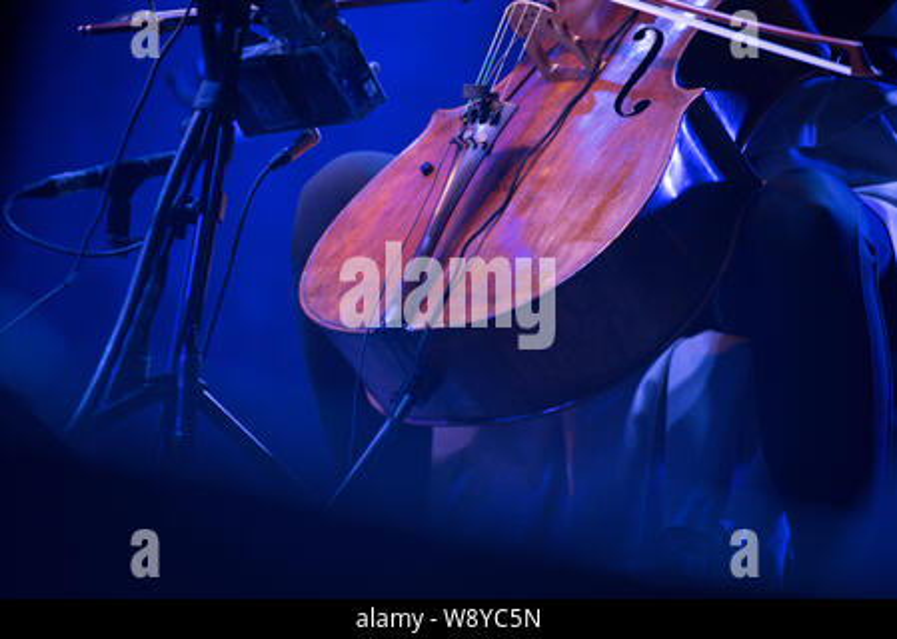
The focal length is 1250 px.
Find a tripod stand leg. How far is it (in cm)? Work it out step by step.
Position in the image: (138, 280)
Edges: (70, 436), (202, 112)
Size in the image = √((202 - 70)² + (436 - 112)²) = 350 px
Real size ≈ 43.9 cm
Distance from the camera = focal length × real size / size in the image = 1250 × 43.9 / 350 = 156.8 cm
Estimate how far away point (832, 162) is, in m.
1.889
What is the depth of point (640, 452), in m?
1.840
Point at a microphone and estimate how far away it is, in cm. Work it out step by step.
Position in the image: (100, 176)
Edges: (20, 194), (172, 160)
Size in the image = √((172 - 20)² + (194 - 160)²) = 156 px
Real size ≈ 21.6 cm
Distance from the camera = focal length × real size / size in the image = 1250 × 21.6 / 156 = 173.1 cm
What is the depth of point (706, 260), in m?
1.645
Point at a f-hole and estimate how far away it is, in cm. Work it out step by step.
Position in the image: (640, 72)
Edges: (624, 116), (654, 26)
Size in the image = √((654 - 624)² + (116 - 26)²) = 95 px
Real size ≈ 12.9 cm
Distance from the camera = focal length × real size / size in the image = 1250 × 12.9 / 95 = 169.7 cm
